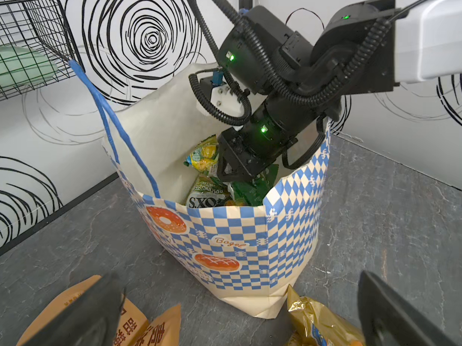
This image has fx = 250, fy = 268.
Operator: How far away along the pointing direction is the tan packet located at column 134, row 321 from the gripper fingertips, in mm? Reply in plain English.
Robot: The approach-axis offset between the TCP and the tan packet located at column 134, row 321 is 154 mm.
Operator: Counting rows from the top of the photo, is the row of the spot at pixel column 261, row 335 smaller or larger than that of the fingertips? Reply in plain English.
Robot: The row number is larger for the spot at pixel column 261, row 335.
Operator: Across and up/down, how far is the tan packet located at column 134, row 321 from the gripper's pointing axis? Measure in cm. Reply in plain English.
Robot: The sideways and vertical offset from the gripper's axis to the tan packet located at column 134, row 321 is 15.2 cm left and 29.5 cm down.
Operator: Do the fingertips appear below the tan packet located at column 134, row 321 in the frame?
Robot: No.
